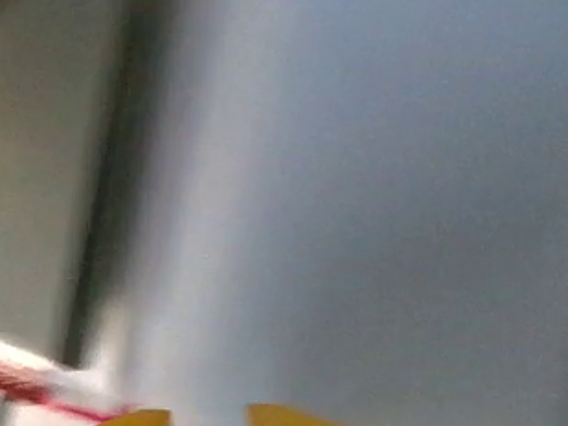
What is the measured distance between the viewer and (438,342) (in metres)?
0.109

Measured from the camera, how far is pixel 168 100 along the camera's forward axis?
0.388 feet

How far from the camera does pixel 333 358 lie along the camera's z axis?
0.112 metres

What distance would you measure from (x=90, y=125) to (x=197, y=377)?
46 mm

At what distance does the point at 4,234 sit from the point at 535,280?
3.46 inches

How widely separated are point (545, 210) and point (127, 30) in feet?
0.232

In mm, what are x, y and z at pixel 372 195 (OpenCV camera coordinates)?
(13, -3, 110)

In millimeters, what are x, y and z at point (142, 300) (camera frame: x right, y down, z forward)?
(-24, 15, 121)

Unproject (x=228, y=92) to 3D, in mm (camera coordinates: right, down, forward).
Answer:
(-9, -19, 115)

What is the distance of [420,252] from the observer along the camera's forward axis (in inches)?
4.30

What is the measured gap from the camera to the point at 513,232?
0.106 metres

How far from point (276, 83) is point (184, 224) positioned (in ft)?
0.089

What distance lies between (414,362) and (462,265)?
0.016m

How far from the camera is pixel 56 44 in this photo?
0.123m

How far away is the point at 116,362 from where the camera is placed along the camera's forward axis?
124mm

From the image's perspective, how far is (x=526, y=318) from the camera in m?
0.106

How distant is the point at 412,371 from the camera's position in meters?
0.110
